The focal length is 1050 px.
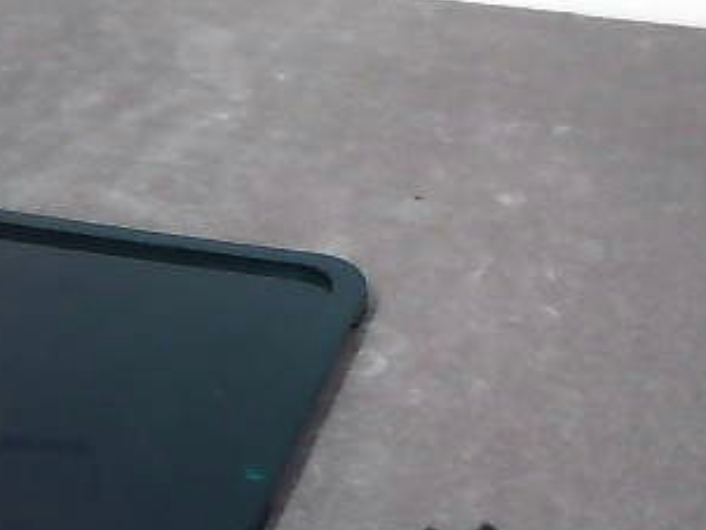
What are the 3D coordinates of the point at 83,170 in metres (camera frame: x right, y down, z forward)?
(-0.116, -0.041, 0.474)

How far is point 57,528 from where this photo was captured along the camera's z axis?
28.1 cm

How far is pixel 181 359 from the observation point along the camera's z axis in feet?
1.145

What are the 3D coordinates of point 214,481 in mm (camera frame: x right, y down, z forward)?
(-38, 61, 297)

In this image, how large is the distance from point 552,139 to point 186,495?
29.6cm

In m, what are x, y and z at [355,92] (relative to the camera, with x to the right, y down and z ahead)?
(0.002, -0.091, 0.564)

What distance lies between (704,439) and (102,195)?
0.871 ft

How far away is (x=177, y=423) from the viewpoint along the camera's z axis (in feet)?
1.052

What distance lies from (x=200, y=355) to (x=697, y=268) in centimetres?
19.8

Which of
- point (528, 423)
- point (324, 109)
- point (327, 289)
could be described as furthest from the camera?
point (324, 109)

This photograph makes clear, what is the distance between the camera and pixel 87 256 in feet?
1.327

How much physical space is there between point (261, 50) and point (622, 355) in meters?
0.330

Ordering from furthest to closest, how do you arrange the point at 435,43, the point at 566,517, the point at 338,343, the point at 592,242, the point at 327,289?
the point at 435,43 > the point at 592,242 > the point at 327,289 > the point at 338,343 > the point at 566,517

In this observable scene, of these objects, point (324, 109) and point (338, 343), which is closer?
point (338, 343)

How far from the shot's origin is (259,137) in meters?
0.509

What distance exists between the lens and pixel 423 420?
0.327 meters

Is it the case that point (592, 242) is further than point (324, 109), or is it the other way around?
point (324, 109)

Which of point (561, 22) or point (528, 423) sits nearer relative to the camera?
point (528, 423)

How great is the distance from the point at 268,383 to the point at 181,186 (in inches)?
5.96

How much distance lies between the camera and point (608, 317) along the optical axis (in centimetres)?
37.9

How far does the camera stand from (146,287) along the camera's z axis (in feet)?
1.268

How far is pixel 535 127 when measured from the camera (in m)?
0.530

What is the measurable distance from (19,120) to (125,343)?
0.664 feet
